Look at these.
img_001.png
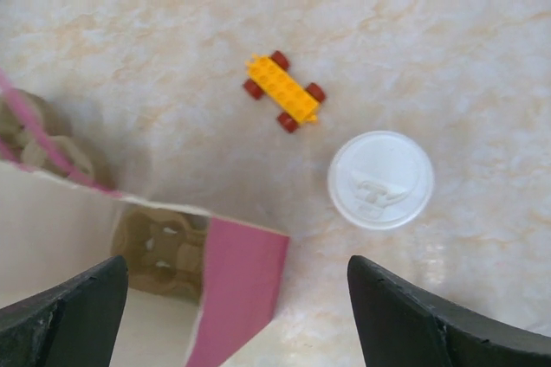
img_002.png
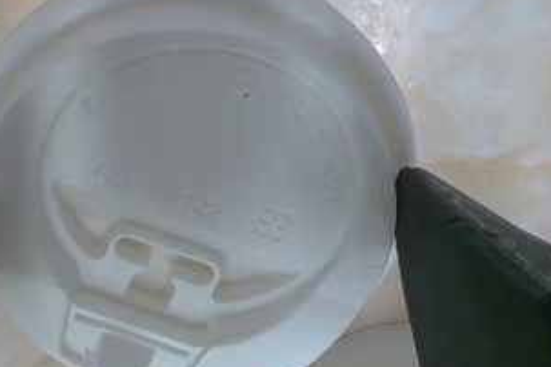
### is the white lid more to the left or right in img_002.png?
left

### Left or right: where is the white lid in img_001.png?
right

